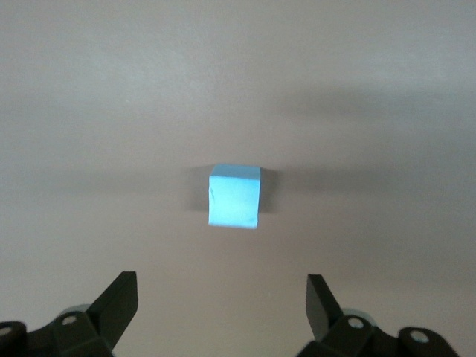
how much sideways and how much vertical for the gripper to target the blue block
Reply in plain English. To line the gripper up with the blue block, it should move 0.1 inches right and 1.4 inches up.
Distance the end effector must still advance to draw even with the blue block? Reply in plain English. The fingertips would draw even with the blue block after a forward move of 7.2 inches.
